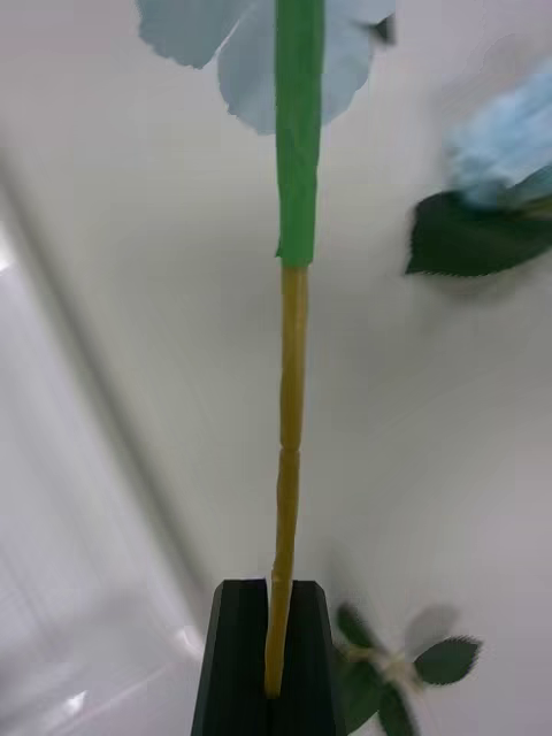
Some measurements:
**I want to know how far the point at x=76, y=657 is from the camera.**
The camera is 24.0 cm from the point at x=76, y=657.

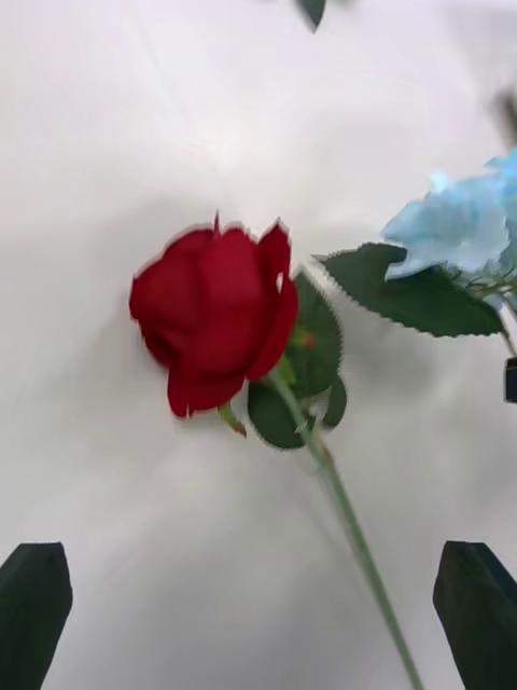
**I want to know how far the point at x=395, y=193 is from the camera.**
The camera is 36.6 cm from the point at x=395, y=193.

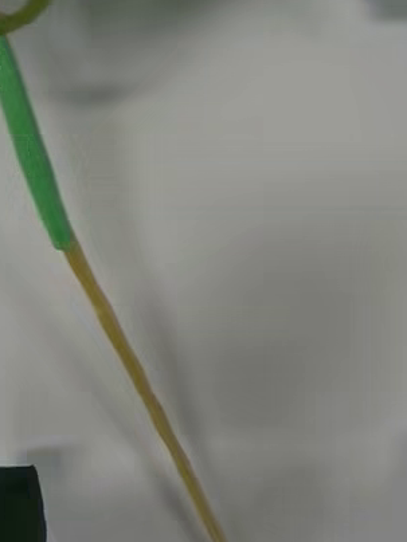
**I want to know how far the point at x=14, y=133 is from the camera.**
The camera is 8.2 cm from the point at x=14, y=133.

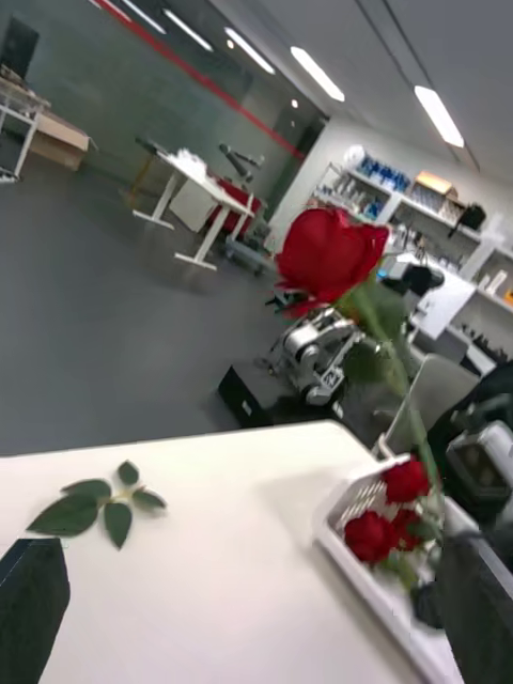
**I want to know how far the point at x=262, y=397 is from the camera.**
The camera is 233.5 cm from the point at x=262, y=397.

